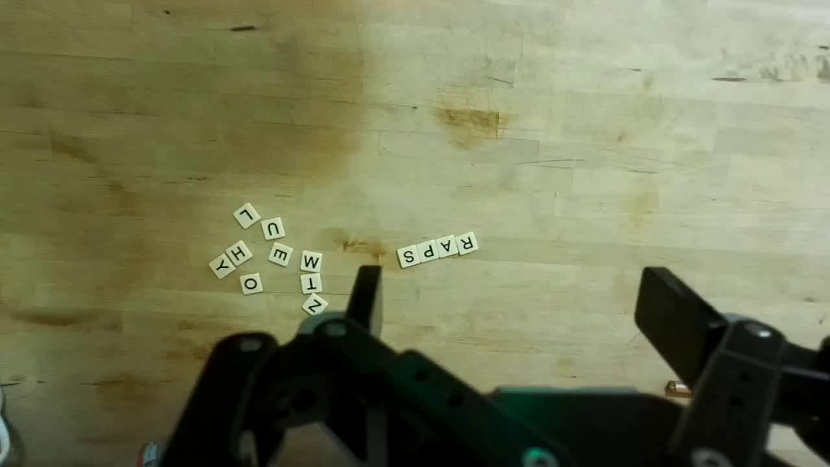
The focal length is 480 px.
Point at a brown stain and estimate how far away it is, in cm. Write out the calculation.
Position in the image: (471, 125)
Edges: (469, 147), (470, 109)
Size in the image = sqrt((470 - 469)^2 + (147 - 109)^2) = 38 px
Actual size ≈ 3.4 cm
Depth = focal length * actual size / size in the image = 480 * 3.4 / 38 = 42.9 cm
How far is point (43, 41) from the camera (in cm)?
41.9
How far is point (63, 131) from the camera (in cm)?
43.2
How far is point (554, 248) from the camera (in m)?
0.456
